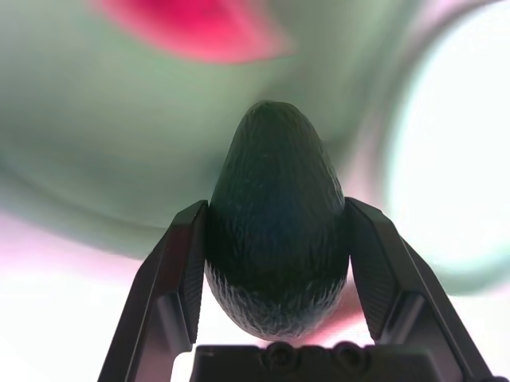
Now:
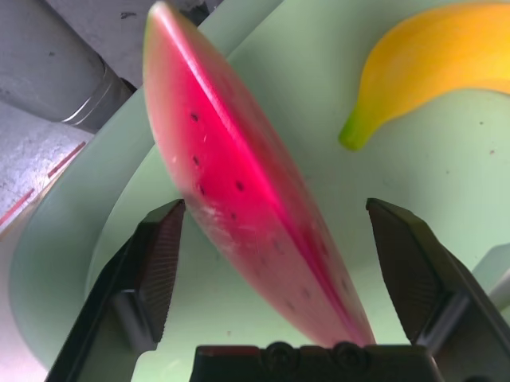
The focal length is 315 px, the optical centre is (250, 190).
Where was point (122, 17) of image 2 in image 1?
out of view
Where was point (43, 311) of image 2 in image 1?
out of view
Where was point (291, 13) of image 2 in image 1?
out of view
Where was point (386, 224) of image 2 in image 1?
on the gripper
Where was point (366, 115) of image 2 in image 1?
out of view
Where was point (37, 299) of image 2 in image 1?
out of view
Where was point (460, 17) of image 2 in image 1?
out of view
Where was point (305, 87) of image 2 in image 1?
out of view
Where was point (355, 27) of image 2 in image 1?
out of view
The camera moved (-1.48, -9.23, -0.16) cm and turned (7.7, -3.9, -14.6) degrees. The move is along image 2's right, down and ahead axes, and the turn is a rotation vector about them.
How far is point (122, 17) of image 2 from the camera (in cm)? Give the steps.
Same point in image 1: out of view, so can't triangulate
Estimated depth ≈ 72.7 cm
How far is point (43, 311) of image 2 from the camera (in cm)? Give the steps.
Same point in image 1: out of view, so can't triangulate
Estimated depth ≈ 14.4 cm
